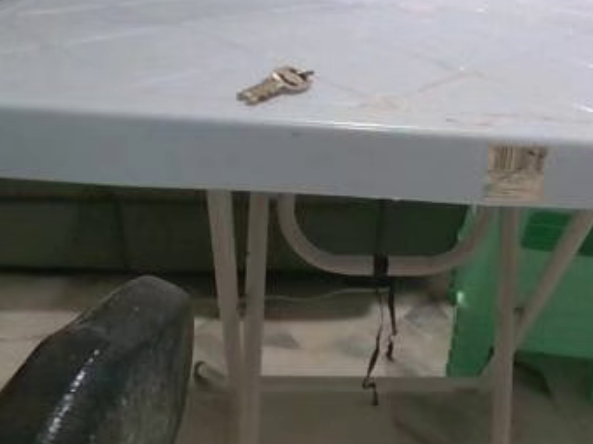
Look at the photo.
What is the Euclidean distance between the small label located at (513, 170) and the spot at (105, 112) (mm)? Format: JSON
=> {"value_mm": 219}
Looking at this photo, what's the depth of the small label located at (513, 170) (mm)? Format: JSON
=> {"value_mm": 385}
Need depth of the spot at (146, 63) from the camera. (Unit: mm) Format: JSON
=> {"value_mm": 456}
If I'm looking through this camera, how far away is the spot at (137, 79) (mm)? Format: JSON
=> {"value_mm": 423}
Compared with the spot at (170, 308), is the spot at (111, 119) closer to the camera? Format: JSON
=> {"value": false}
